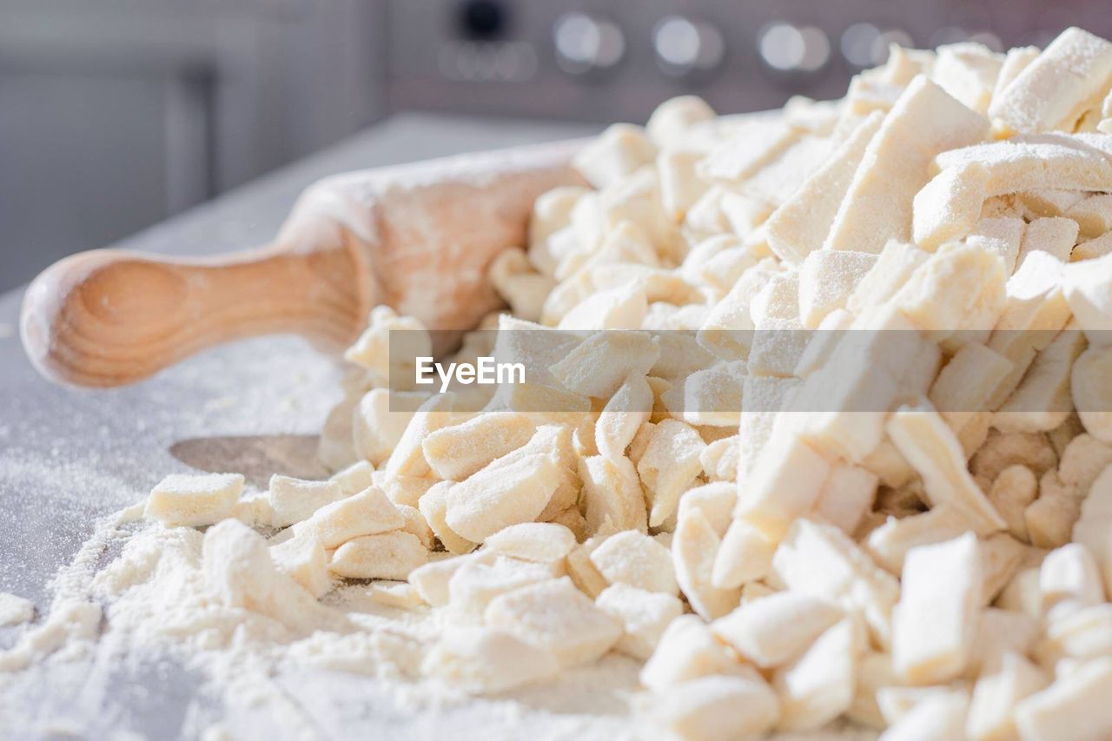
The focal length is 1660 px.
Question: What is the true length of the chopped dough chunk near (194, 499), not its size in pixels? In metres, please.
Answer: I'd guess 0.025 m.

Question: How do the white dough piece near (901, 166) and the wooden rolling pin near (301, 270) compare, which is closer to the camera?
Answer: That's the white dough piece.

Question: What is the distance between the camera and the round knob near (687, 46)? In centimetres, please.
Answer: About 110.6 cm from the camera.

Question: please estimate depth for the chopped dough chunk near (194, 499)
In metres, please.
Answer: Depth: 0.431 m.

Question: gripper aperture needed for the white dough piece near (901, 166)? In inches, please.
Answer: 0.7 in or so.

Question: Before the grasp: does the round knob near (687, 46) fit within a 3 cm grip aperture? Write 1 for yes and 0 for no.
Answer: 0

